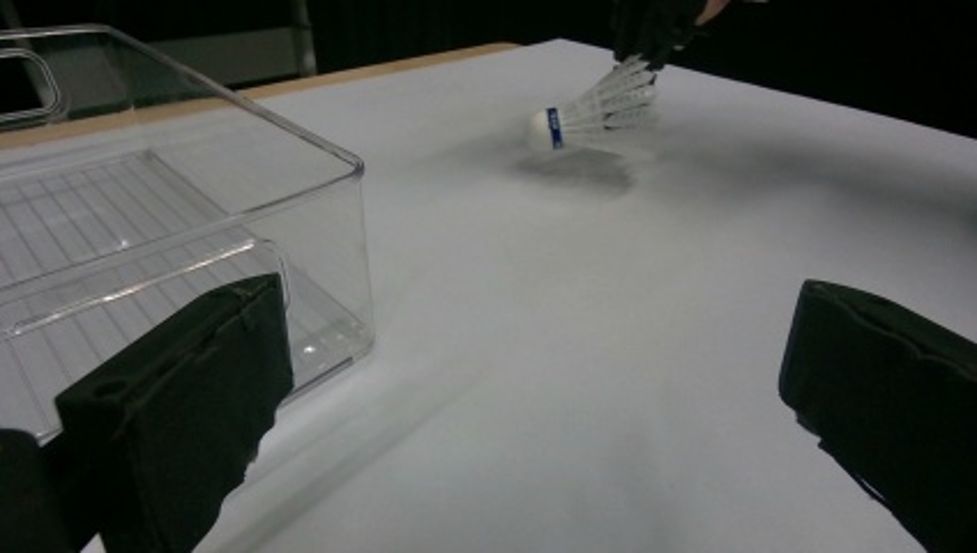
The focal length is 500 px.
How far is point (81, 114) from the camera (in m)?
0.31
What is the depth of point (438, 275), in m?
0.25
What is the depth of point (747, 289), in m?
0.26
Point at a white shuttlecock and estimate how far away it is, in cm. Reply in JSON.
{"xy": [611, 109], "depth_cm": 30.2}
